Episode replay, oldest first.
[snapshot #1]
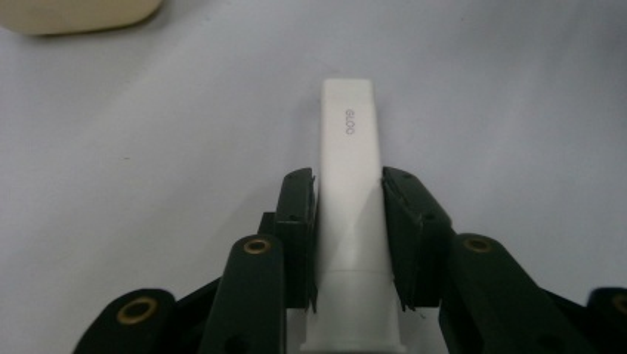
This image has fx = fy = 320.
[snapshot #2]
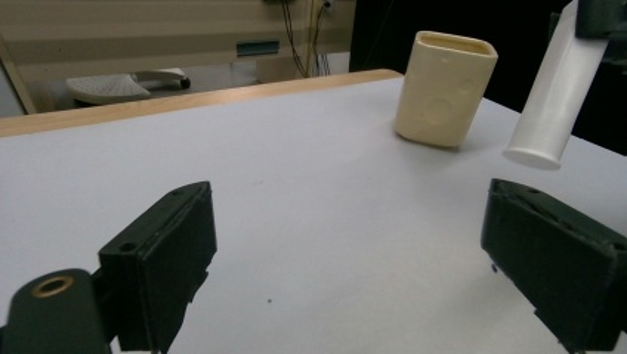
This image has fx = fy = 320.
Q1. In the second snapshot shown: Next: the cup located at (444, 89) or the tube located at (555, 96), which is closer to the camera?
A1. The tube.

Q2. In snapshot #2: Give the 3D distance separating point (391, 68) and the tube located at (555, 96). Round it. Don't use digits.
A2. One hundred twenty-eight centimetres.

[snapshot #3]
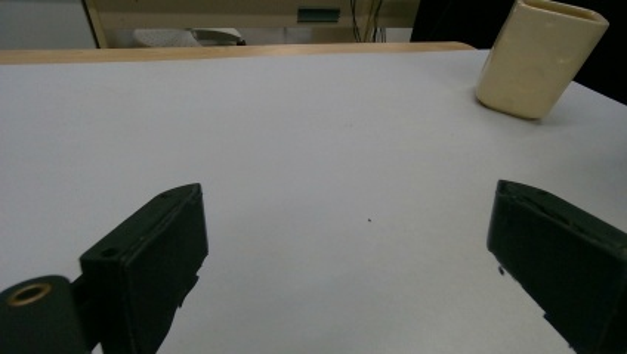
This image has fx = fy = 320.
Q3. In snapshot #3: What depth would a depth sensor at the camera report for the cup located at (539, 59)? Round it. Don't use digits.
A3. Thirty-three centimetres.

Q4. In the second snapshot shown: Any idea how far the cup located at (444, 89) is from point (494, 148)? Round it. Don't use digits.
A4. Twelve centimetres.

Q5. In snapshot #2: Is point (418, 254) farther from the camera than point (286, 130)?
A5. Nope.

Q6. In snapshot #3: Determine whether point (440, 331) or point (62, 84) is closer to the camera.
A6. Point (440, 331).

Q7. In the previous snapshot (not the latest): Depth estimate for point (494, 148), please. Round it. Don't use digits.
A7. Thirty-nine centimetres.

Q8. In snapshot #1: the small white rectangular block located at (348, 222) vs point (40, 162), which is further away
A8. Point (40, 162).

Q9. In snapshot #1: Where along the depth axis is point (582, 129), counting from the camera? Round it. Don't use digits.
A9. Thirteen centimetres.

